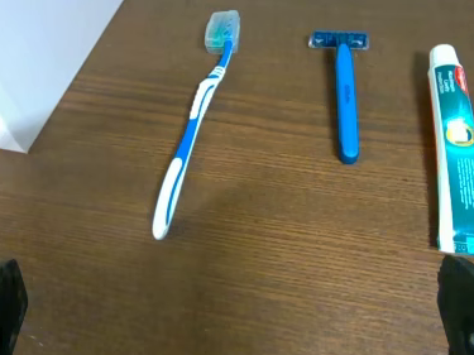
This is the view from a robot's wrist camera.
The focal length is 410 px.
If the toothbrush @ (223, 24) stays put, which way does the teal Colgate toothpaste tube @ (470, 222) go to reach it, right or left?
left

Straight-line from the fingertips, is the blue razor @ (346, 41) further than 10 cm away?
yes

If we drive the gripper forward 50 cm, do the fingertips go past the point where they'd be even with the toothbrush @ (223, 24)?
yes

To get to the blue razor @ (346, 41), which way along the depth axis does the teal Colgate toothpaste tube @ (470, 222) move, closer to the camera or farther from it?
farther

